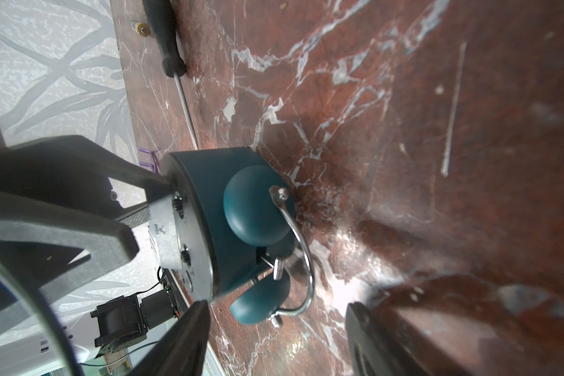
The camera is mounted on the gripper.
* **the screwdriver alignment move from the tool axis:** Left: 108 millimeters; up: 127 millimeters.
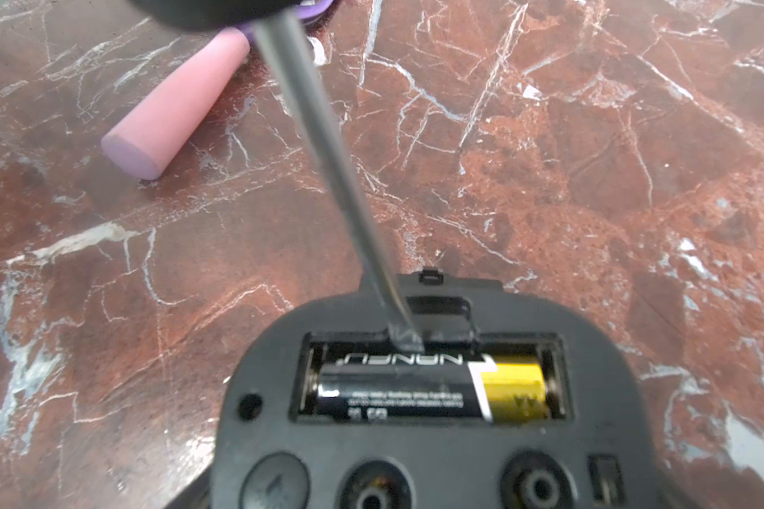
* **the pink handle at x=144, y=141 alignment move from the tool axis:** Left: 135 millimeters; up: 47 millimeters.
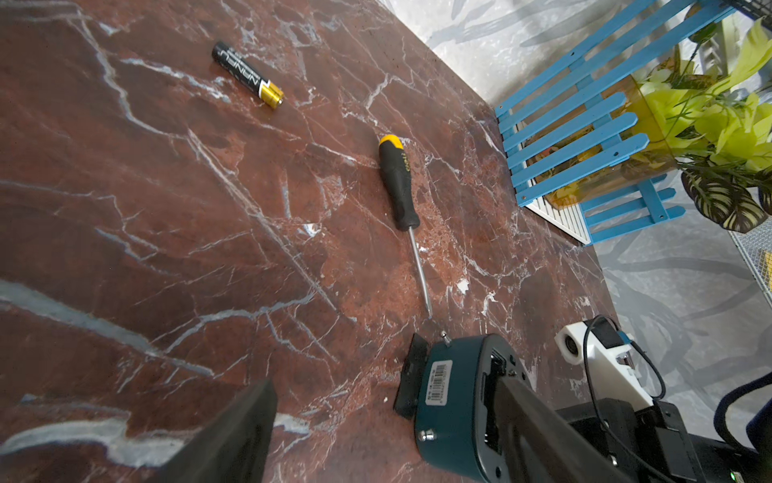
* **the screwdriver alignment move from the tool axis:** Right: 10 millimeters; up: 33 millimeters.
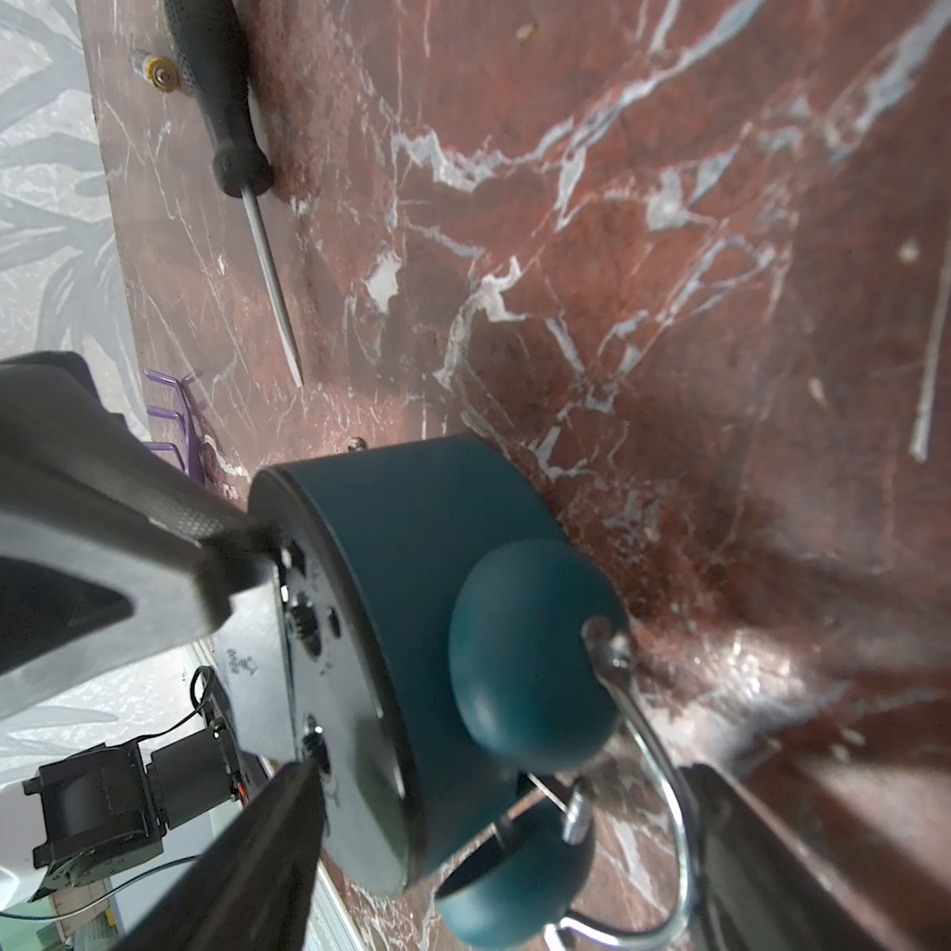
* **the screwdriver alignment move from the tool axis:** Left: 107 millimeters; up: 138 millimeters.
